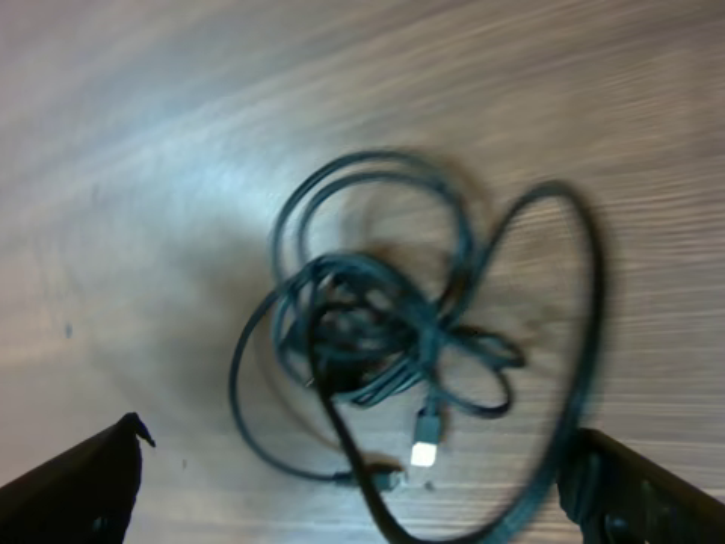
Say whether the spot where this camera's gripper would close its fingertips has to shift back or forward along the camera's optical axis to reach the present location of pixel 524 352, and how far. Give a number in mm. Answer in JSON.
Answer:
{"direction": "forward", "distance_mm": 179}

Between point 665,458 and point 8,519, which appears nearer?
point 8,519

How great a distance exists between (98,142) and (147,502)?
0.301 metres

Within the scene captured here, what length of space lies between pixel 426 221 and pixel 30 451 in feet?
1.495

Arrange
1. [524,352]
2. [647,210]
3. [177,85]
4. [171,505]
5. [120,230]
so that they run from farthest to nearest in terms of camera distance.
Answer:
[171,505] > [120,230] > [177,85] > [524,352] > [647,210]

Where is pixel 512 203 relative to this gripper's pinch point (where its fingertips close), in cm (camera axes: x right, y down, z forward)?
(8.1, -7.1, 16.7)

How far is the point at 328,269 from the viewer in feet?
1.006

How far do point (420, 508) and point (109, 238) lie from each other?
0.303 meters

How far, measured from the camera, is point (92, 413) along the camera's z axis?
42.5 cm

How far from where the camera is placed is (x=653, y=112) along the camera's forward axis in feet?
0.757

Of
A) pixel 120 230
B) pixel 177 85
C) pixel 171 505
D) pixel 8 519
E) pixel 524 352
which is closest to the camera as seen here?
pixel 8 519

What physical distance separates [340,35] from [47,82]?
253 millimetres

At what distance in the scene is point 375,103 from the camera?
281mm

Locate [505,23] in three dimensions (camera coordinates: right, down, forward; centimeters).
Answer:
(7.3, -12.7, 24.8)

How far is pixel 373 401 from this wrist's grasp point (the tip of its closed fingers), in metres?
0.220

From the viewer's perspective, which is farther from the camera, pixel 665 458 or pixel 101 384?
pixel 101 384

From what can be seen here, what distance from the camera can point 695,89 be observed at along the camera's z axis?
22.3cm

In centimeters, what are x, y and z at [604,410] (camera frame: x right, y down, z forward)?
(13.0, 7.4, 26.3)

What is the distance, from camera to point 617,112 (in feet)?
0.776

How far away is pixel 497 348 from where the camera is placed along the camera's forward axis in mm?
279

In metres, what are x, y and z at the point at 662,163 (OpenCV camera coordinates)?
(0.143, -0.052, 0.233)

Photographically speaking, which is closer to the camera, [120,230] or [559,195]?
[559,195]

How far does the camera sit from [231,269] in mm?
340

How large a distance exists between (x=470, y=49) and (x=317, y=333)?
0.188m

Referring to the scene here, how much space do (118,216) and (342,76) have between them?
20.9 centimetres

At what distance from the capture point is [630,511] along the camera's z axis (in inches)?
2.97

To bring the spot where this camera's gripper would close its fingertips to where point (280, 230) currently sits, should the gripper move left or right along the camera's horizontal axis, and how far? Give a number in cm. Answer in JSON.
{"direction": "left", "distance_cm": 5.3}
